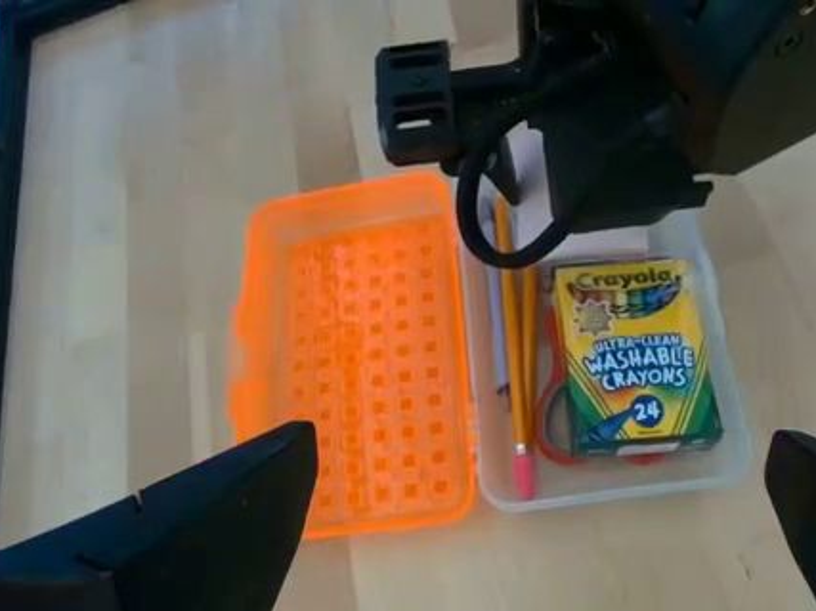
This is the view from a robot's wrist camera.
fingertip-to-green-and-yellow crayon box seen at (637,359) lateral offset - right by 0.064 m
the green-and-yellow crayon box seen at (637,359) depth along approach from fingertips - 0.192 m
